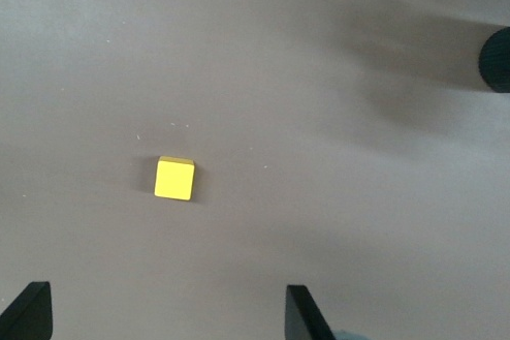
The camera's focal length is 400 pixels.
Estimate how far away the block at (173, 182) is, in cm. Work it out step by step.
Real span ≈ 5.4 cm
Endpoints: (172, 197), (177, 158)
Span in the image = √((177 - 172)² + (197 - 158)²) = 39 px
Distance from the camera = focal length × real span / span in the image = 400 × 5.4 / 39 = 55.4 cm
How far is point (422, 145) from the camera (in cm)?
59.3
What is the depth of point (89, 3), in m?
0.56
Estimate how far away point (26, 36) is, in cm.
57.0
